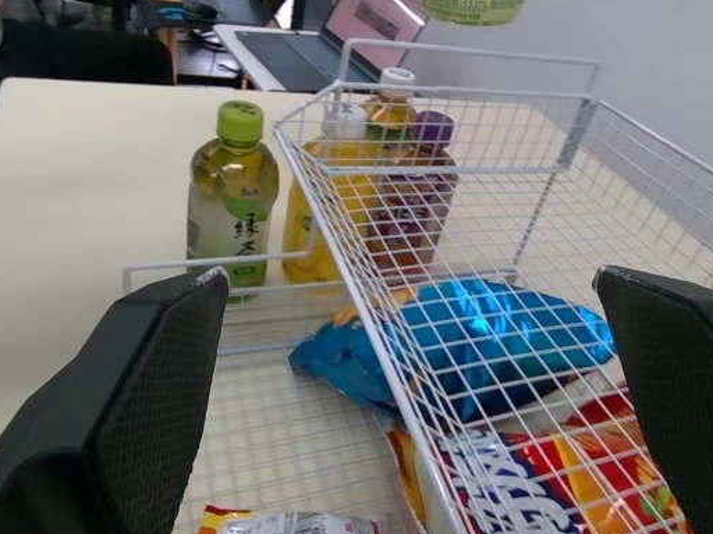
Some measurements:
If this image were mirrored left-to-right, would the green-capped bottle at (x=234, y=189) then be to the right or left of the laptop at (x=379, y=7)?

Right

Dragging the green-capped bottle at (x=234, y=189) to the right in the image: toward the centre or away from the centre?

Toward the centre

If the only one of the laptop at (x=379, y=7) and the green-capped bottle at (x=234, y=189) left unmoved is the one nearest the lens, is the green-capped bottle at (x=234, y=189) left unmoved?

Yes

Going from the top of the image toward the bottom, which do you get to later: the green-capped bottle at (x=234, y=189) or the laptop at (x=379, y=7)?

The green-capped bottle

